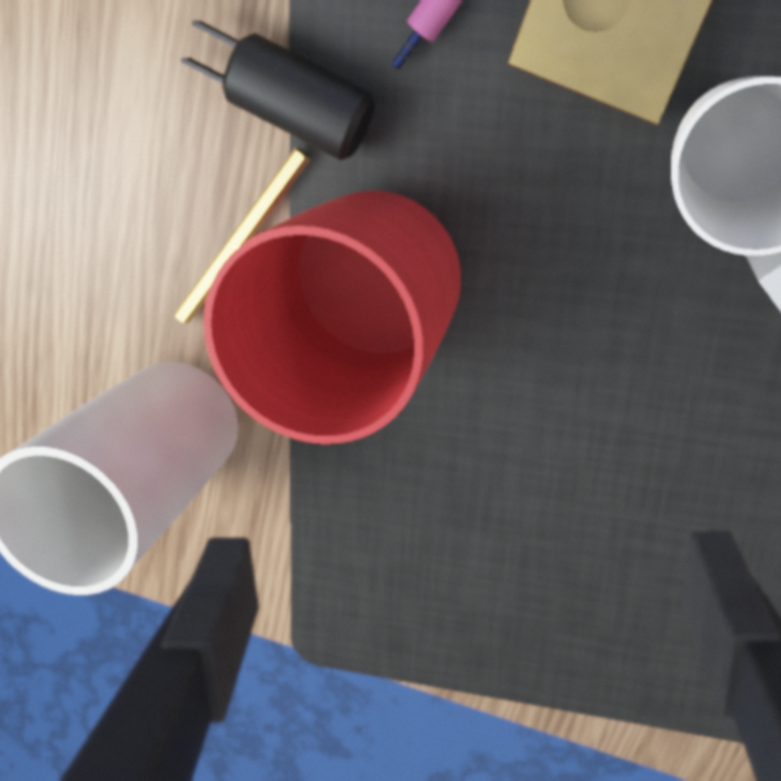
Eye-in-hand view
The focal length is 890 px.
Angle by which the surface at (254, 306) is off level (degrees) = 89
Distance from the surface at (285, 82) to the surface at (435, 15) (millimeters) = 53
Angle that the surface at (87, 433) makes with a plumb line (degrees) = 0
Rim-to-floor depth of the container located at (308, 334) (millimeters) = 71
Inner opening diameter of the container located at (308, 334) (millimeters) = 62
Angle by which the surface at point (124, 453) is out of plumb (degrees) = 0
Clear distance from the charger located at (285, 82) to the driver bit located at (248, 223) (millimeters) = 6
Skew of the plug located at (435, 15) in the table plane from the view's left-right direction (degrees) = 53
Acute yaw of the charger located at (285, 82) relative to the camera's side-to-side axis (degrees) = 24
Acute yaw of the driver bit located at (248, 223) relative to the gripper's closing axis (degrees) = 49
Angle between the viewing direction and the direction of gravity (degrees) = 26
